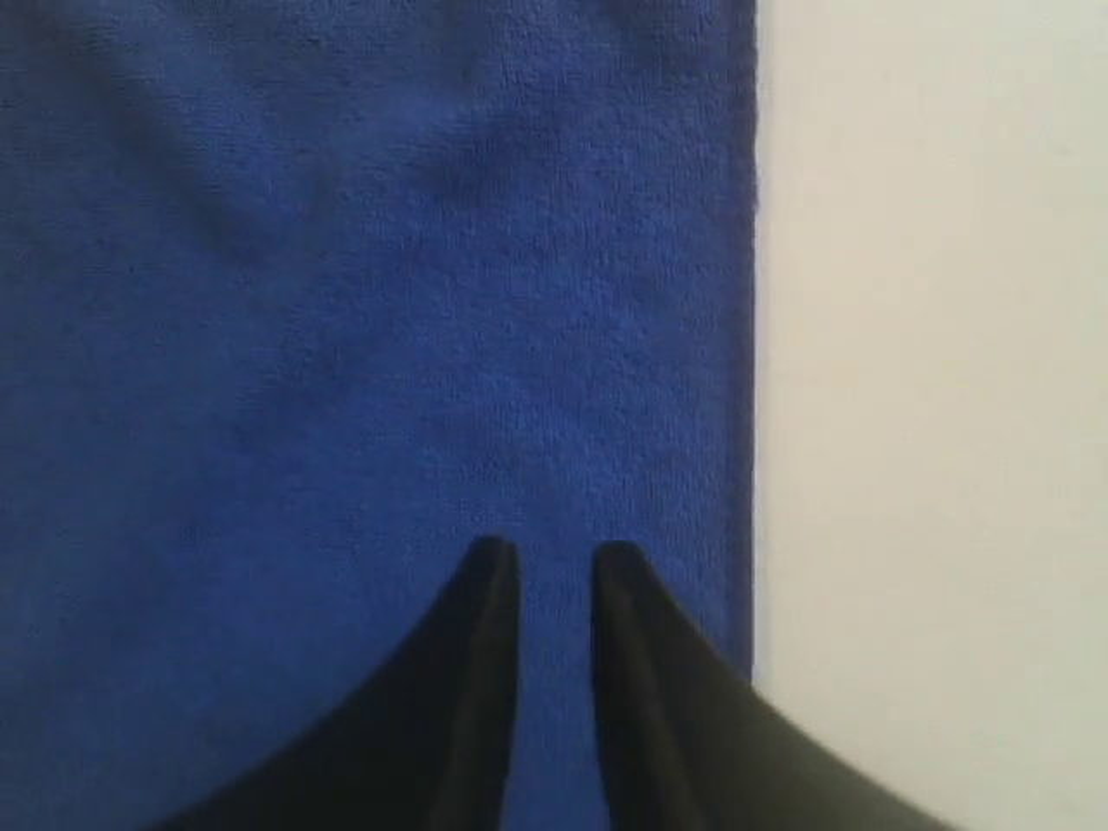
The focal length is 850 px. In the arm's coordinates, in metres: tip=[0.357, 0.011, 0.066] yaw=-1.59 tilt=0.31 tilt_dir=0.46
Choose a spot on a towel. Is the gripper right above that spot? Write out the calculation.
Towel: at (347, 312)
Going straight down, the gripper lands at: (583, 508)
Error right in the image ~ -0.052 m
Error up in the image ~ 0.039 m
Image right, in the arm's axes = (cos(yaw), sin(yaw)) = (cos(-1.59), sin(-1.59)) = (-0.019, -1.000)
Image up, in the arm's axes = (-sin(yaw), cos(yaw)) = (1.000, -0.019)
Move = error right * image right + error up * image up = -0.052 * (-0.019, -1.000) + 0.039 * (1.000, -0.019) = (0.040, 0.051) m
Target = tip + move = (0.357, 0.011) + (0.040, 0.051) = (0.397, 0.062) m
Length of the move = sqrt(0.040**2 + 0.051**2) = 0.065 m
Lined up (within 0.02 m)? 0.065 >= 0.02, so no
